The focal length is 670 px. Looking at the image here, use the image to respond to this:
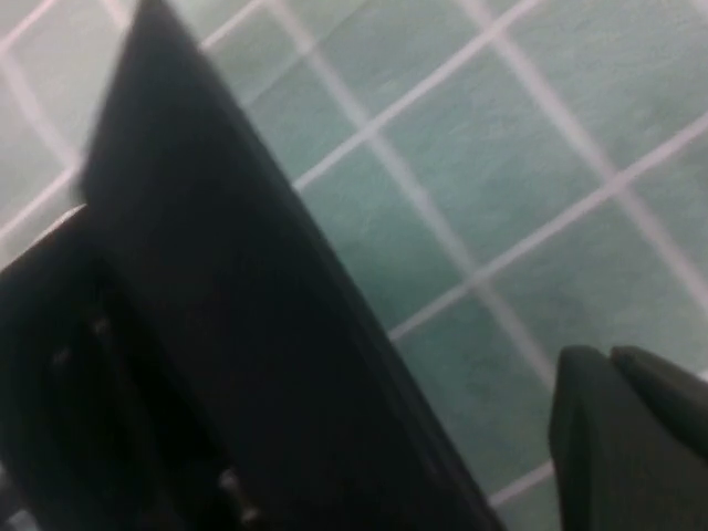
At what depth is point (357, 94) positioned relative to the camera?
0.20 meters

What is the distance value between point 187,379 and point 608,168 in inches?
4.76

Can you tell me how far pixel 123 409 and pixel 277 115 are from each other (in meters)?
0.10

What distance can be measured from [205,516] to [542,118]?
13.5cm

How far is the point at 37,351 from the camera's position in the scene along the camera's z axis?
0.18 m

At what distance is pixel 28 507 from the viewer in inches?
7.26

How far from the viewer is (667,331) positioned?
171 millimetres

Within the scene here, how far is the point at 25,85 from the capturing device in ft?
0.78

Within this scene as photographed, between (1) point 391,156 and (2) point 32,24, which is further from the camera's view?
(2) point 32,24

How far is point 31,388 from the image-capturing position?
18.4 centimetres

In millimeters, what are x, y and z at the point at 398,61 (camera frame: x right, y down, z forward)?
(13, -63, 193)

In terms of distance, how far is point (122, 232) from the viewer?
16.8cm

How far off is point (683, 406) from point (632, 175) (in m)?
0.10

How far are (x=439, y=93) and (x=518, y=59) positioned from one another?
0.074 ft

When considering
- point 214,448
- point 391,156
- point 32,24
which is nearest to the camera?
point 214,448

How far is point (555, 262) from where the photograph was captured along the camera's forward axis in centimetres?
18.0

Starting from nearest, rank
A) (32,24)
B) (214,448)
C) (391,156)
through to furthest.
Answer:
(214,448) < (391,156) < (32,24)

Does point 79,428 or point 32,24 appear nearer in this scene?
point 79,428

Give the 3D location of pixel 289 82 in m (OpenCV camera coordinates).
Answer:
(-0.019, -0.060, 0.205)

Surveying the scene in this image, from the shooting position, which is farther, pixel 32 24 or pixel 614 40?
pixel 32 24

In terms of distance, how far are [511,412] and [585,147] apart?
73 mm

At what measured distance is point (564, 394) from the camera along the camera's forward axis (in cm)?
11.4

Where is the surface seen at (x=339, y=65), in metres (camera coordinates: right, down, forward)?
(-0.004, -0.063, 0.199)
